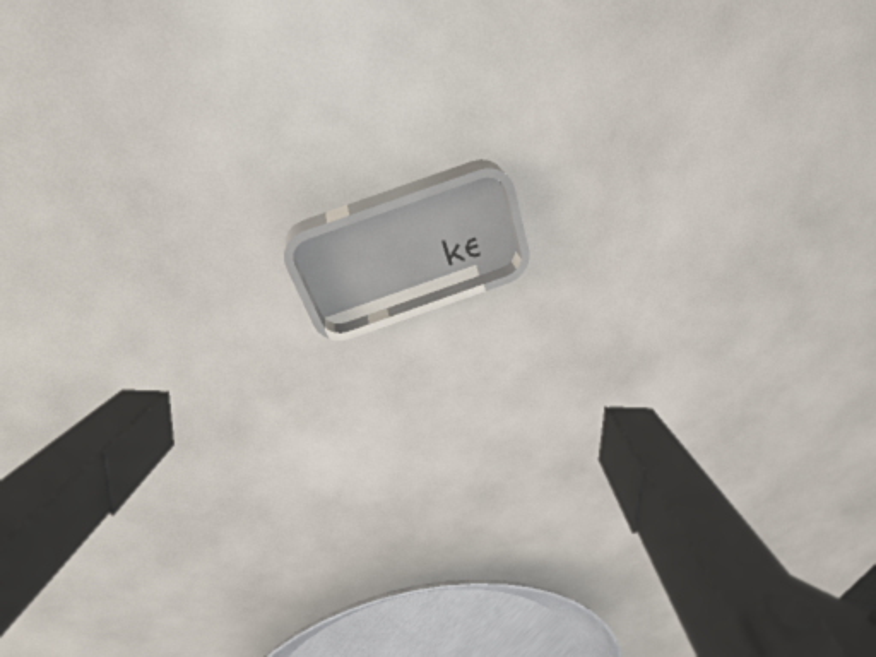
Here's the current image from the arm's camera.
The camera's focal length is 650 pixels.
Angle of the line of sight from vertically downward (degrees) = 32
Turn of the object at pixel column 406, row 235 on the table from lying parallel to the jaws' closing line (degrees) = 18
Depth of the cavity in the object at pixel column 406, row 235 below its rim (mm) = 8
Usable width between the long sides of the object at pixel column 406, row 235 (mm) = 43
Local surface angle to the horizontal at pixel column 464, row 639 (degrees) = 0
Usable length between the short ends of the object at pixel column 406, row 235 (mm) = 84
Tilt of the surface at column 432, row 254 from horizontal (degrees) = 0
